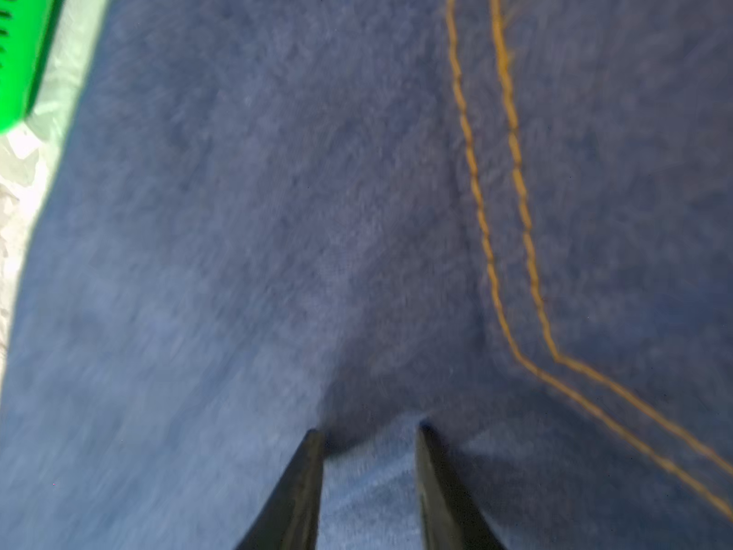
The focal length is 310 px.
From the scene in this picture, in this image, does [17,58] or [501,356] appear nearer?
[501,356]

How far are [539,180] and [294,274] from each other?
0.069 metres

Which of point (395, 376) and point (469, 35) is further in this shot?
point (395, 376)

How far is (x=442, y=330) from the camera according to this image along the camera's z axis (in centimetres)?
8.2

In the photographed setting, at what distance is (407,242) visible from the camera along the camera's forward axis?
0.259 ft

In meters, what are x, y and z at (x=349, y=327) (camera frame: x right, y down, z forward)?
(-0.005, 0.015, 0.093)

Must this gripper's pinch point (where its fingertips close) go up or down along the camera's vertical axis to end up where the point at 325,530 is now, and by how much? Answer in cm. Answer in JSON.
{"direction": "down", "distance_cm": 3.4}

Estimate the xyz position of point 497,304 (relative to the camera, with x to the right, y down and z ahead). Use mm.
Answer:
(32, 7, 76)

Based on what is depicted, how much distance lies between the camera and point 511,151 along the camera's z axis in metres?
0.065

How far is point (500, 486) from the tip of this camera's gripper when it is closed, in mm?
38

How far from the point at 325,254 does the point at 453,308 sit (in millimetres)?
38

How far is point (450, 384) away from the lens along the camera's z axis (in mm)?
84

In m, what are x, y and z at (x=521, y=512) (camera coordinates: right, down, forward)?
(0.040, 0.057, 0.079)

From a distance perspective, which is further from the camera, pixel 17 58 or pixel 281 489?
pixel 17 58

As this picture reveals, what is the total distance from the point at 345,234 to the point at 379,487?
0.075m

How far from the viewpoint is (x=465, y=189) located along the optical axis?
2.80 inches

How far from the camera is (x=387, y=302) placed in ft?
0.281

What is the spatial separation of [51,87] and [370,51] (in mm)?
163

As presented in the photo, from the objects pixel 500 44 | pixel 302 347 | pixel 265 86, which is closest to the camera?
pixel 500 44

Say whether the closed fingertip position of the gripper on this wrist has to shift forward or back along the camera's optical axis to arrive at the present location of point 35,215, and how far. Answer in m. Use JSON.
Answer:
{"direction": "forward", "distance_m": 0.080}

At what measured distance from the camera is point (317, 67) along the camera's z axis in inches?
3.02

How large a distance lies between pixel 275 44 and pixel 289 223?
0.142ft

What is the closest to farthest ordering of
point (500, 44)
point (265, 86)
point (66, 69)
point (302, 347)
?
point (500, 44)
point (265, 86)
point (302, 347)
point (66, 69)

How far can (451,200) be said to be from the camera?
7.3cm

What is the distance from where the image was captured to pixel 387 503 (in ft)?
0.322

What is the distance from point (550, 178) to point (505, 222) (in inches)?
0.47

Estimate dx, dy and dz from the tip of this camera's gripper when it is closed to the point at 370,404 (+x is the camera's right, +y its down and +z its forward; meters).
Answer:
(0.001, -0.011, 0.001)
